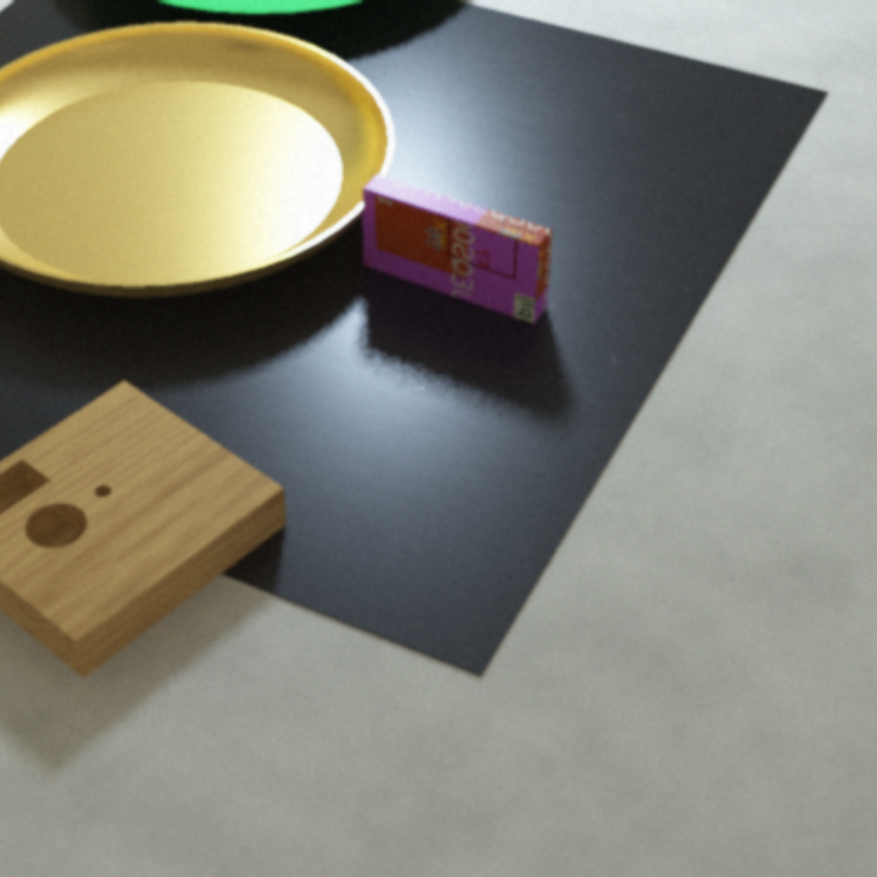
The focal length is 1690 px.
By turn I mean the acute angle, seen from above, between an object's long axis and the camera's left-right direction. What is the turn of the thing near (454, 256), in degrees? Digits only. 28
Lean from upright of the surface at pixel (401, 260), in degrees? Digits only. 0
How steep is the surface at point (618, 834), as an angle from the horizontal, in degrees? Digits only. 0
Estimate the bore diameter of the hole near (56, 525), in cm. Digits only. 2.4
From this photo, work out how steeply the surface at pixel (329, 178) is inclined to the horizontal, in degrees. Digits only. 0
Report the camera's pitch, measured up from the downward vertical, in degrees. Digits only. 46
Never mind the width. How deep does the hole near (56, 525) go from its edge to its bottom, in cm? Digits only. 1.3
